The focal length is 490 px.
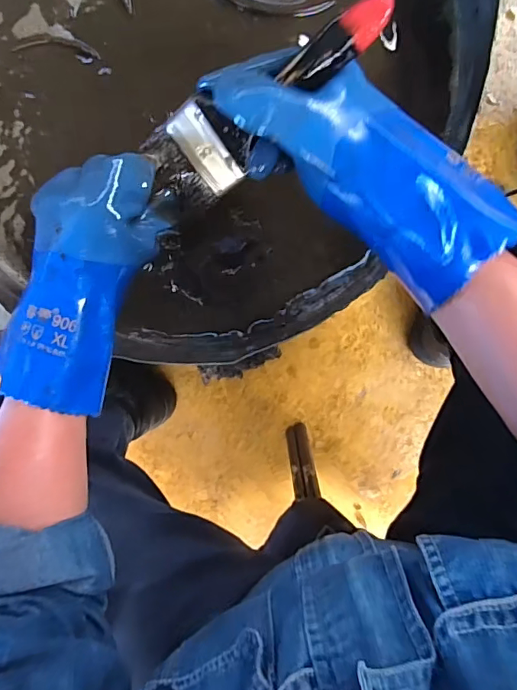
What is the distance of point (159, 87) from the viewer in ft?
1.525

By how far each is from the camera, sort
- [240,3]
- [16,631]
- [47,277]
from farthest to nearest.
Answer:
1. [240,3]
2. [47,277]
3. [16,631]

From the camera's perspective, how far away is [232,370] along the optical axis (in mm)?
778

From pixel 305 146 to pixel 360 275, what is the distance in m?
0.193

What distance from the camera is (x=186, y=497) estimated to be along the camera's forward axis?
84.2cm

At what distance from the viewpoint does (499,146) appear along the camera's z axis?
0.723 m

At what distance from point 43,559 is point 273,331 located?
27.4cm

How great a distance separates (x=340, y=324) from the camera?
78.8 cm

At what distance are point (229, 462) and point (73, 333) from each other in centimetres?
54.4

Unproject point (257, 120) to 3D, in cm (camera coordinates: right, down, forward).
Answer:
(-0.1, -14.3, 29.4)

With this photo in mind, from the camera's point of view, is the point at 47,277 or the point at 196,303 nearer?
the point at 47,277

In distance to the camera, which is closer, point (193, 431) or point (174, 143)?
point (174, 143)

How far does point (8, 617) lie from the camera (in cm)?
29.2

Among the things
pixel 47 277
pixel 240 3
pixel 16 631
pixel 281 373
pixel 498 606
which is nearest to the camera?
pixel 498 606

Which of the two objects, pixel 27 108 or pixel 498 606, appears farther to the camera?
pixel 27 108

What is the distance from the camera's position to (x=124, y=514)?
1.403ft

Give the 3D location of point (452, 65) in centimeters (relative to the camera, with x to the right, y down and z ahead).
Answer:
(18.4, -26.8, 44.8)

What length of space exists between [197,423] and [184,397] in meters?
0.050

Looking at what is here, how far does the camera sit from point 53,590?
0.318 metres

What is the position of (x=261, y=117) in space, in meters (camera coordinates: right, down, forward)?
(0.001, -0.144, 0.294)

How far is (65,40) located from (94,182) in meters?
0.253

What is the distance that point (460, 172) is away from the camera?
0.980 feet
